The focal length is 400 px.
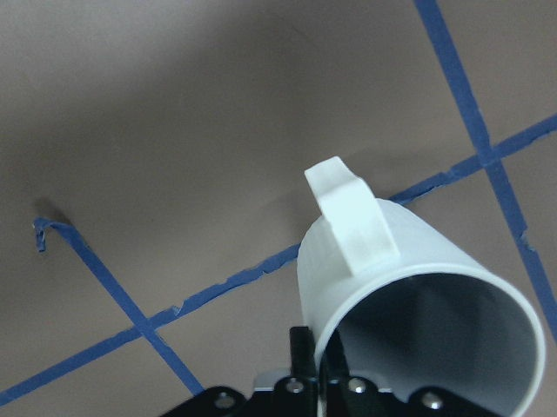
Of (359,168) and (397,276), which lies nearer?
(397,276)

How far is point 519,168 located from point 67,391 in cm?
32.3

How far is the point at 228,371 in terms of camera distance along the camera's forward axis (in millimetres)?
273

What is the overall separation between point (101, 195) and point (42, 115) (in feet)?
0.168

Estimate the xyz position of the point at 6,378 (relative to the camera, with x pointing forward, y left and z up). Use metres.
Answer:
(0.276, 0.190, -0.118)

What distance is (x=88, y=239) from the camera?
240mm

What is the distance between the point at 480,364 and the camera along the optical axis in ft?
0.530

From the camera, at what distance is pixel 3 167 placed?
0.225 meters

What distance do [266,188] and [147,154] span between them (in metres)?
0.068

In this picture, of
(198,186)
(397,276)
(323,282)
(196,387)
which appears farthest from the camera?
(196,387)

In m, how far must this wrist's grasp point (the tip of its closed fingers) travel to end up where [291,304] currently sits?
0.094

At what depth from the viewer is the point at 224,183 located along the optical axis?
0.227m

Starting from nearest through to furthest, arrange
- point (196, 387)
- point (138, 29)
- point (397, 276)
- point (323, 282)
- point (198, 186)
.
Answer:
point (397, 276) → point (323, 282) → point (138, 29) → point (198, 186) → point (196, 387)

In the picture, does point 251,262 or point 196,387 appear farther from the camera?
point 196,387

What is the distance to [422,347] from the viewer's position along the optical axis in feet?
0.629

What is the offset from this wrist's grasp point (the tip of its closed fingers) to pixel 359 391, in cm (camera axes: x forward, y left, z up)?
(-5.0, -0.9, 0.8)

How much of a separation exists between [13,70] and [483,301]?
0.249m

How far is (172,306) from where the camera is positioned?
255mm

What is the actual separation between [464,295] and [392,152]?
0.275 feet

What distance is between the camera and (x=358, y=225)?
137 millimetres

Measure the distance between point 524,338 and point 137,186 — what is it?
0.197 metres

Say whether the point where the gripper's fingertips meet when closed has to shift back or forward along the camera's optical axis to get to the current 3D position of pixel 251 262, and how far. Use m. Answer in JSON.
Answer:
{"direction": "forward", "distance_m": 0.083}

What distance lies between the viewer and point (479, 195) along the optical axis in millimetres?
228

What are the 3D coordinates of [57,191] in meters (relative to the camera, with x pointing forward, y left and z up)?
(0.229, 0.128, 0.009)

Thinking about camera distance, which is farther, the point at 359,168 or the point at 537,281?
the point at 537,281

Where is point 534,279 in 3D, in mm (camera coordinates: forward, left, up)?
(246, -155, -44)

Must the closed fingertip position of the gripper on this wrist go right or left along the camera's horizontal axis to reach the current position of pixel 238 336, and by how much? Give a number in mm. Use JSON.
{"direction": "left", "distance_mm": 40}
